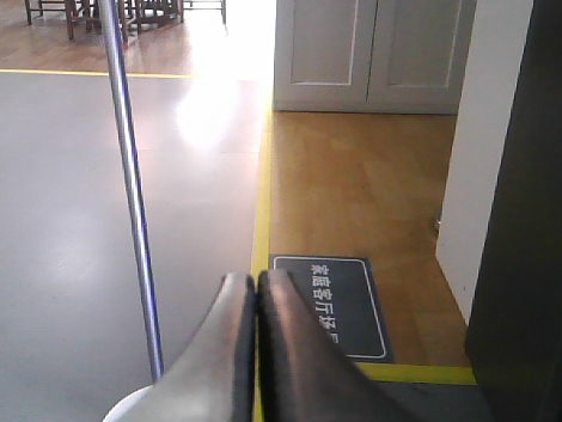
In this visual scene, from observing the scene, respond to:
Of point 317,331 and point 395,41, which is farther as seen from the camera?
point 395,41

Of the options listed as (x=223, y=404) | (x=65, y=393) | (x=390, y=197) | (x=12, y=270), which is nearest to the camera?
(x=223, y=404)

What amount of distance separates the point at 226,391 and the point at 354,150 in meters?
2.47

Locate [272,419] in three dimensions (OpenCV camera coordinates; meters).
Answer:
(-0.001, 0.029, 0.086)

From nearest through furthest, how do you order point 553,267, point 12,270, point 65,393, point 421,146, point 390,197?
point 553,267
point 65,393
point 12,270
point 390,197
point 421,146

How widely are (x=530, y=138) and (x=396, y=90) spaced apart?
73.19 inches

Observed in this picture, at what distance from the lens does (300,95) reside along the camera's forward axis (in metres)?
2.91

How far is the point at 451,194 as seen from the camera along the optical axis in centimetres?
167.8

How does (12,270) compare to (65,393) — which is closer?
(65,393)

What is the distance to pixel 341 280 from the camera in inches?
66.94

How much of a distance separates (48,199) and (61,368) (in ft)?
2.83

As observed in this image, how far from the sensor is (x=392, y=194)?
2169 millimetres

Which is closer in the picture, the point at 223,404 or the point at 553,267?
the point at 223,404

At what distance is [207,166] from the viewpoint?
2334 mm

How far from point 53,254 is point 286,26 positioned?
158.0 centimetres

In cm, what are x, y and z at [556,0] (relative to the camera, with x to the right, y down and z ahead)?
(45.8, -35.1, 98.3)

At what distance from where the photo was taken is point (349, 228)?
1.95m

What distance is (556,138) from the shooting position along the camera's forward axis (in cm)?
98.3

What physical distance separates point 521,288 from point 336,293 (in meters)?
0.60

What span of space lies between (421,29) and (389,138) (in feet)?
1.85

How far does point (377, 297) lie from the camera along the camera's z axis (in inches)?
64.59

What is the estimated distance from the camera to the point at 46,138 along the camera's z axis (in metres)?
2.54

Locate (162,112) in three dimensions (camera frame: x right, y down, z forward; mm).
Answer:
(-591, -486, 2871)
